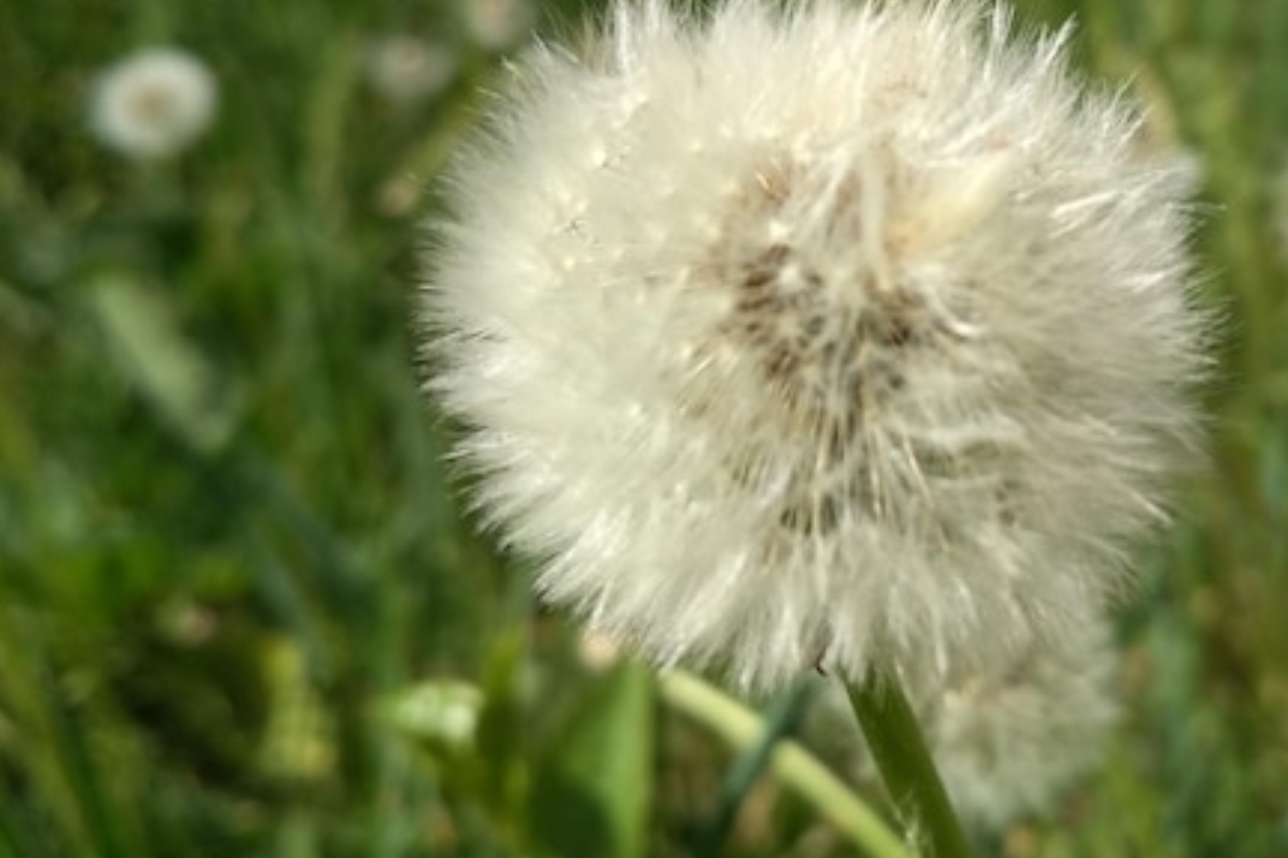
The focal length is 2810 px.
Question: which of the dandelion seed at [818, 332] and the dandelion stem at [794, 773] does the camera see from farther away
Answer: The dandelion stem, by depth.

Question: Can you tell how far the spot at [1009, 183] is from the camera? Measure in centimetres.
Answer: Roughly 18.0 centimetres.

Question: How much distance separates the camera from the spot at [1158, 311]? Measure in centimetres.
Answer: Its depth is about 18.1 centimetres.

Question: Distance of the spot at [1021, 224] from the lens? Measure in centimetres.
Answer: Around 18.0 centimetres.

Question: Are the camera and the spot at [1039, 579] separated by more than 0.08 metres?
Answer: Yes

